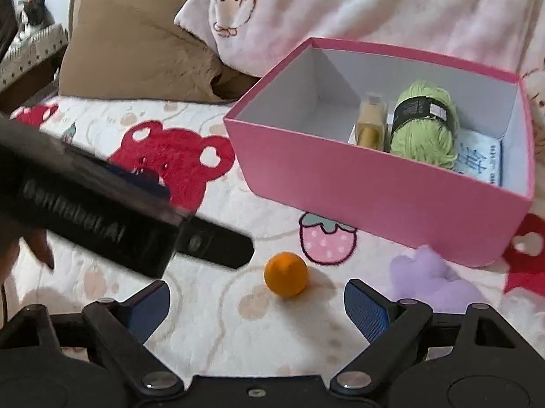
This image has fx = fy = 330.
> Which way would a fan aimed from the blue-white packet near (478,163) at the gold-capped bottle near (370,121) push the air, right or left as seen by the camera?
left
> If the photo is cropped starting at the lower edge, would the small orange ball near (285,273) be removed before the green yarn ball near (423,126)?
yes
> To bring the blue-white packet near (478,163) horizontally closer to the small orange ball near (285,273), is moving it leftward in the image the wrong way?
no
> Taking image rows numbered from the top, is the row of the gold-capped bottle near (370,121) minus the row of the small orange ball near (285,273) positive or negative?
negative
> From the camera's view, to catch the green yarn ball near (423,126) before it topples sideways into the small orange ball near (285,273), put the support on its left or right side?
left
